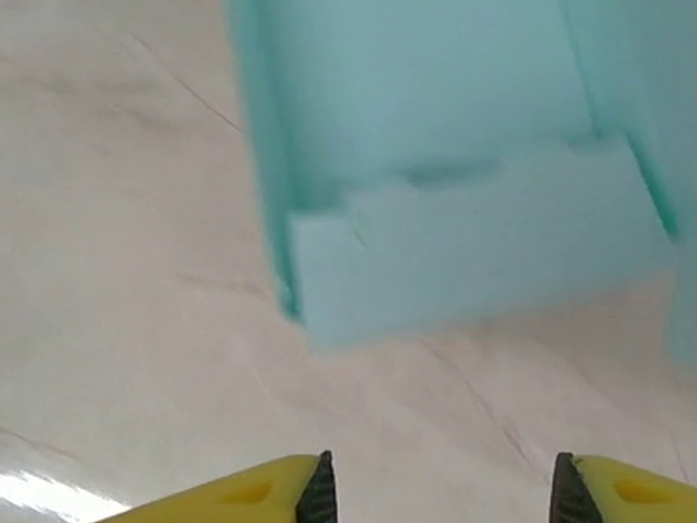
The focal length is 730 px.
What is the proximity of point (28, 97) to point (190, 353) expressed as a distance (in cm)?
10.1

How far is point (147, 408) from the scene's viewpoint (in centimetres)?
23.7

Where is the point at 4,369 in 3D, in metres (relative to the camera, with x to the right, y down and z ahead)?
(-0.107, 0.034, 0.244)

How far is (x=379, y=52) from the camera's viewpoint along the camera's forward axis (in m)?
0.24

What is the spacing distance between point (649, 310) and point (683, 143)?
0.06m

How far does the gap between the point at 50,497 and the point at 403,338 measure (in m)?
0.12

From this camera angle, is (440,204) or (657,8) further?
(657,8)

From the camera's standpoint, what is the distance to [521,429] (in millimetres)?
221

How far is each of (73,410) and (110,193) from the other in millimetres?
69

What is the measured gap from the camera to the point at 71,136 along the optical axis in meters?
0.25

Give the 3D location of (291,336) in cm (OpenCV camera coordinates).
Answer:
(-1.7, 2.3, 23.3)

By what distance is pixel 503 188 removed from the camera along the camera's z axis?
7.91 inches

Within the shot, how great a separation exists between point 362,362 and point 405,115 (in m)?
0.08

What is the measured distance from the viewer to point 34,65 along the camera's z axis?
251 mm

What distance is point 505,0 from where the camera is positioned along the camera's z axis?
9.10 inches

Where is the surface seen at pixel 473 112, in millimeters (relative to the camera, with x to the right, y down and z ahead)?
(40, -48, 230)

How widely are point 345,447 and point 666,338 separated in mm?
105

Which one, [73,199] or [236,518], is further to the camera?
[73,199]

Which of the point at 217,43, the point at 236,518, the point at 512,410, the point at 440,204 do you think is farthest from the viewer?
the point at 217,43

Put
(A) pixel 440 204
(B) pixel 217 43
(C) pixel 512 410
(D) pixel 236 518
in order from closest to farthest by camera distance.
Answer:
(D) pixel 236 518
(A) pixel 440 204
(C) pixel 512 410
(B) pixel 217 43

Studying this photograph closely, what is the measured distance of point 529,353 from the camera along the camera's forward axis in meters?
0.22

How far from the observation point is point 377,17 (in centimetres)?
23.7
